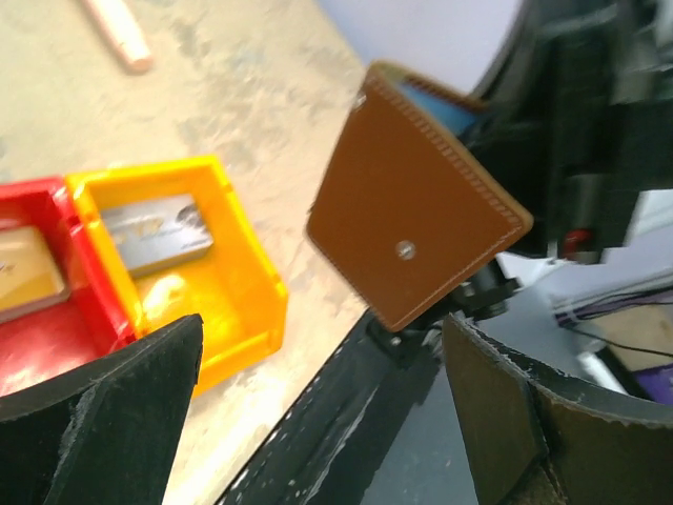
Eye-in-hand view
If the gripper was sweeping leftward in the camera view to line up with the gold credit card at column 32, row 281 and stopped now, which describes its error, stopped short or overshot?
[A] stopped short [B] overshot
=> [A] stopped short
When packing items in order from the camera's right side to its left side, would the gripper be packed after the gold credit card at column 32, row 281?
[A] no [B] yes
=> [A] no
